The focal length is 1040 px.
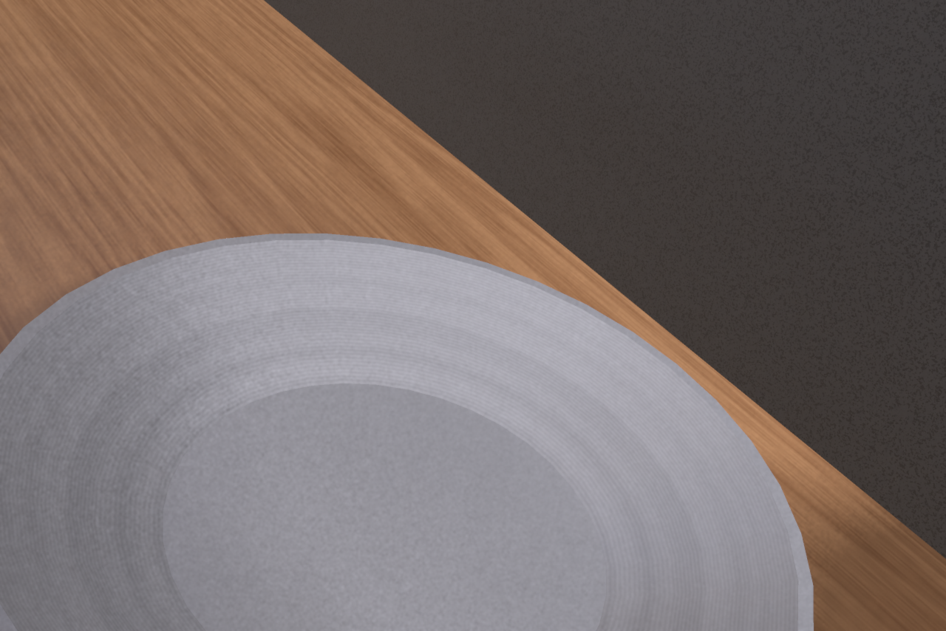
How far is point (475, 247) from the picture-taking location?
12.88 inches

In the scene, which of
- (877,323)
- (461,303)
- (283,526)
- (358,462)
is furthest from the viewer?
(877,323)

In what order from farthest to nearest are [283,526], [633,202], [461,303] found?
1. [633,202]
2. [461,303]
3. [283,526]

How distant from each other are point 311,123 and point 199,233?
9.1 cm

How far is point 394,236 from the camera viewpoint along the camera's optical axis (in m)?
0.32

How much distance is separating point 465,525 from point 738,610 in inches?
2.27

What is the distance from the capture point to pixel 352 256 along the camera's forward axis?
0.863 feet

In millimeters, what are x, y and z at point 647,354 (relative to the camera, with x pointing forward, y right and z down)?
(256, 43, 10)

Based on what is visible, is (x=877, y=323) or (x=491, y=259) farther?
(x=877, y=323)

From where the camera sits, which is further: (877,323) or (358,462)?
(877,323)

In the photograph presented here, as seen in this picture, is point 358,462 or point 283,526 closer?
point 283,526

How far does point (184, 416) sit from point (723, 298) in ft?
1.50

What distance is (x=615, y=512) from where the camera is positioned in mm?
231

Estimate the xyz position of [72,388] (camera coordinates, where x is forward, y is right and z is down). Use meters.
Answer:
(0.205, -0.079, 0.014)

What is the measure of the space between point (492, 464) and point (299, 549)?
0.174 ft

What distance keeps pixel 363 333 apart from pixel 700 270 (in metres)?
0.42

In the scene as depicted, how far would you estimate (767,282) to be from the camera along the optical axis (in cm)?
60.1

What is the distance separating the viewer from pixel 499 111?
2.467 ft

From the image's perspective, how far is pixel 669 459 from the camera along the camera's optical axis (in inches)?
9.36

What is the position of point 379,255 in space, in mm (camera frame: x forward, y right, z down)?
(266, -24, -15)

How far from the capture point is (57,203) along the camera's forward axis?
11.36 inches

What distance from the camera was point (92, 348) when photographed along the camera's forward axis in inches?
8.44

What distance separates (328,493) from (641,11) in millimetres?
493
